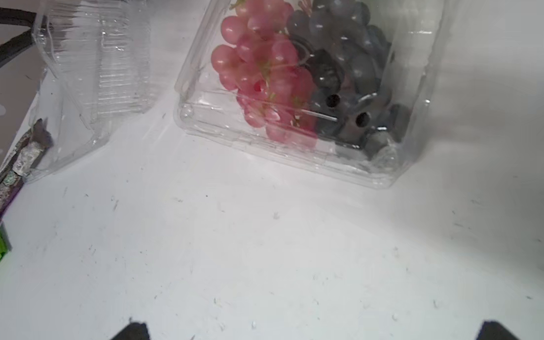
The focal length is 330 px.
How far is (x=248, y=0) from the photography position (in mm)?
231

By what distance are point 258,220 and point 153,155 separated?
14.7 cm

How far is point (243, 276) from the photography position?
0.829ft

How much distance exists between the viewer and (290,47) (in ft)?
0.694

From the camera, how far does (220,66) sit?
0.731 feet

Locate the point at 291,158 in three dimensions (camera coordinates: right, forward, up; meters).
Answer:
(0.016, 0.256, 0.009)

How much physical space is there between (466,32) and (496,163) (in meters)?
0.087

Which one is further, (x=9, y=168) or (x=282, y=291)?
(x=9, y=168)

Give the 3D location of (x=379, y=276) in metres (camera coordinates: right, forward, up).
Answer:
(0.066, 0.199, -0.060)

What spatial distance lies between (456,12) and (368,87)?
9.0 centimetres

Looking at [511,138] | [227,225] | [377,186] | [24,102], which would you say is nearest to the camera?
[511,138]

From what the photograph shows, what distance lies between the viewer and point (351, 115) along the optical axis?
18.7 centimetres

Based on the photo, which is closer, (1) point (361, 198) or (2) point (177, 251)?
(1) point (361, 198)

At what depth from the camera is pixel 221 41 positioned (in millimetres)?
231

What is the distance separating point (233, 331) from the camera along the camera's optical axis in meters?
0.245

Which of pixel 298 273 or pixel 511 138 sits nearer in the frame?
pixel 511 138

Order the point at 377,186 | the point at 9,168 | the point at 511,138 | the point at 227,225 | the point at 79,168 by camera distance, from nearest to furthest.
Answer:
the point at 511,138 → the point at 377,186 → the point at 227,225 → the point at 79,168 → the point at 9,168

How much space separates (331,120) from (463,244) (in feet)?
0.327

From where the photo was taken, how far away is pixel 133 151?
0.367m

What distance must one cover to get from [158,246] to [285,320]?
13.9cm

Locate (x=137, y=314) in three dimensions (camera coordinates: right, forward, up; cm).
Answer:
(-10.9, 30.0, -11.1)

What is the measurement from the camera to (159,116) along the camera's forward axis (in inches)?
14.16

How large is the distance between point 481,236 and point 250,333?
161mm
